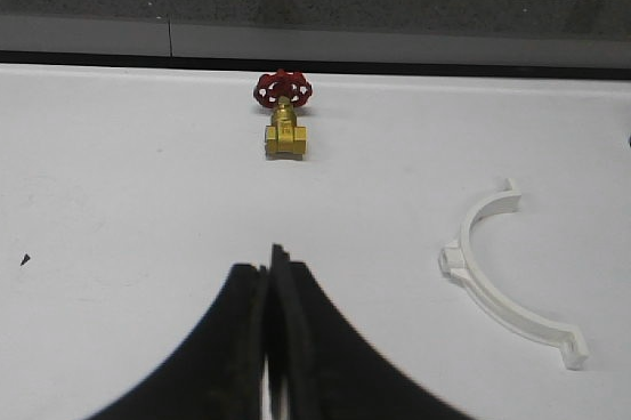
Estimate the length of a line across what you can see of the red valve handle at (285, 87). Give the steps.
Actual size ≈ 5.0 cm
Edge pixels: (254, 89), (310, 86)
Size in the image = √((310 - 254)² + (89 - 86)²) = 56 px
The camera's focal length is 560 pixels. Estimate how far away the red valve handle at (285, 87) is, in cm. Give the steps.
Depth = focal length × actual size / size in the image = 560 × 5.0 / 56 = 50.0 cm
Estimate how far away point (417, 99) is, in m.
0.542
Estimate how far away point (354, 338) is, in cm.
8.9
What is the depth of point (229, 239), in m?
0.418
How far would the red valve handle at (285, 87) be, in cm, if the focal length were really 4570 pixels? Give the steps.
Depth = focal length × actual size / size in the image = 4570 × 5.0 / 56 = 408.0 cm
